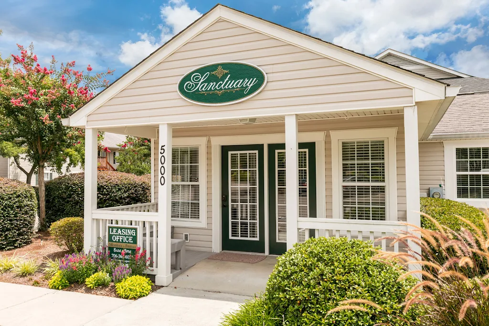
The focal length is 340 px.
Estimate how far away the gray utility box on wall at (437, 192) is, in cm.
832.8
